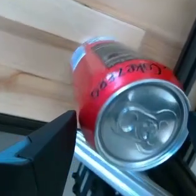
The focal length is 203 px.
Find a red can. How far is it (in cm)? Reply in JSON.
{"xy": [130, 112], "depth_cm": 10.2}
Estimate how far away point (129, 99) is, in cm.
9.9
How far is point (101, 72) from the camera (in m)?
0.11
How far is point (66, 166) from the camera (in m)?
0.09
